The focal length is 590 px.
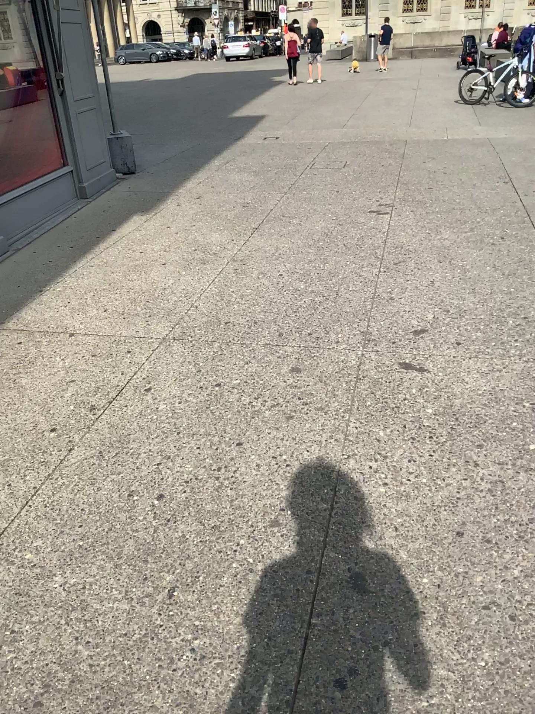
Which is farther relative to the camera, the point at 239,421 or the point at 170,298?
the point at 170,298

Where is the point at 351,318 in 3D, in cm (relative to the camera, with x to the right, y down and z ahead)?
(50, -18, 348)

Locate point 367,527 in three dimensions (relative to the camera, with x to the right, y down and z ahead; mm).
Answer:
(346, 606, 2020)

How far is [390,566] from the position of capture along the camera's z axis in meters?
1.86

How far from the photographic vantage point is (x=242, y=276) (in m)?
4.19

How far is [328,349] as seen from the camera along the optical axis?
3.16 metres

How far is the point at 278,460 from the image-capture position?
2369 millimetres

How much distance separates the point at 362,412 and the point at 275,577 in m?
0.96

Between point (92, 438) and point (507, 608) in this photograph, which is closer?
point (507, 608)

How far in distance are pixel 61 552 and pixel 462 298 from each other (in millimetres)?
2683

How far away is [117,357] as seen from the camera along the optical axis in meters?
3.23

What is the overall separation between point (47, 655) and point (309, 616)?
0.75 meters

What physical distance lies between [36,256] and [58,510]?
3.18 metres

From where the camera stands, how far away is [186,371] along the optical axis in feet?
9.98

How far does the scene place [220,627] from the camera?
1.71m

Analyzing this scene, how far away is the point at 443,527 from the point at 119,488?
1189mm

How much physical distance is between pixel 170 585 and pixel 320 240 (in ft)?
11.2

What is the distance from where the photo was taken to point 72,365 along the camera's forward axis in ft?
10.5

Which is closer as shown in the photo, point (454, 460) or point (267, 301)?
point (454, 460)

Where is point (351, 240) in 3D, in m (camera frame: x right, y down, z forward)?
(0.67, -0.87, 4.71)

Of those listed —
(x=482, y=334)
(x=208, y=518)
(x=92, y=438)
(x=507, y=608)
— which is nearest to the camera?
(x=507, y=608)

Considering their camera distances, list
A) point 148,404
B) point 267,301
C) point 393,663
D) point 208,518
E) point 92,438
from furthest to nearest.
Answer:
point 267,301
point 148,404
point 92,438
point 208,518
point 393,663

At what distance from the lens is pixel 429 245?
14.7ft
